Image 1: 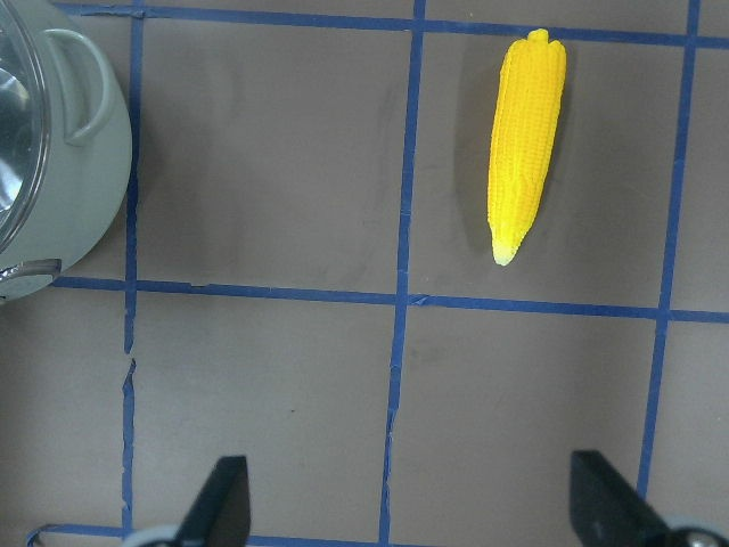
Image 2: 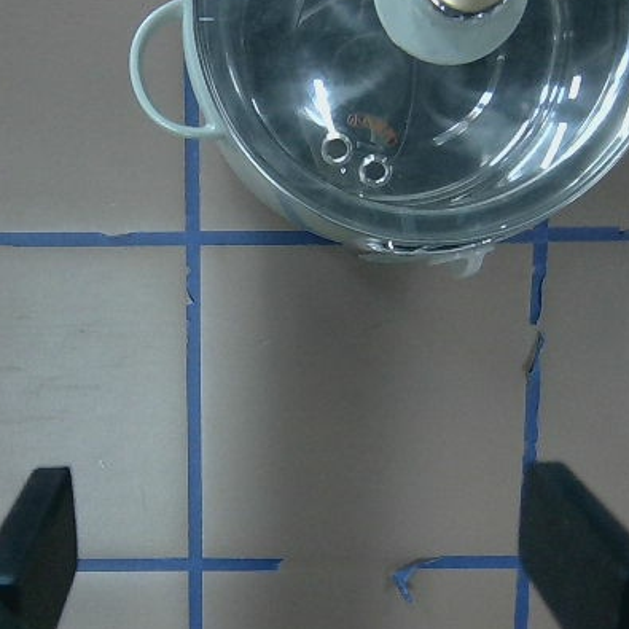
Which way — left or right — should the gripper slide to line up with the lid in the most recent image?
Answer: Right.
